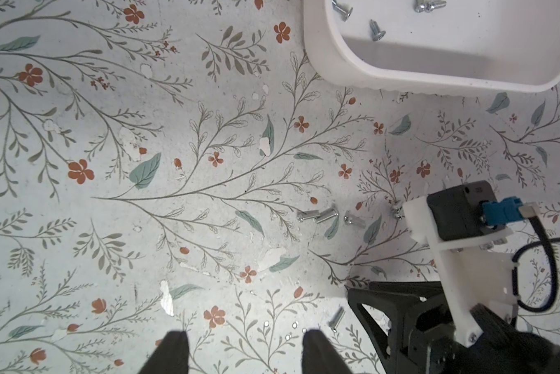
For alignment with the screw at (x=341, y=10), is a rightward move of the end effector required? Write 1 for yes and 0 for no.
1
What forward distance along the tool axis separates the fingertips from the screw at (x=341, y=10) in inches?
9.2 in.
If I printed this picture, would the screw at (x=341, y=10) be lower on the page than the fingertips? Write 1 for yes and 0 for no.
0.
